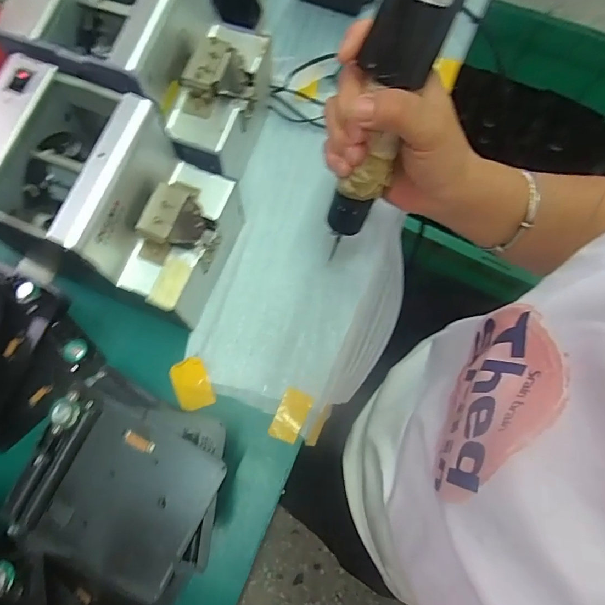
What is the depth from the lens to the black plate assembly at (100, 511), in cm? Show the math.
Opposite edges: (23, 470), (207, 560)
Physical span across the line of sight ≈ 14.6 cm
Apparent span = √((207 - 23)² + (560 - 470)²) = 205 px
Focal length ≈ 420 px
Distance = focal length × physical span / apparent span = 420 × 14.6 / 205 = 29.9 cm
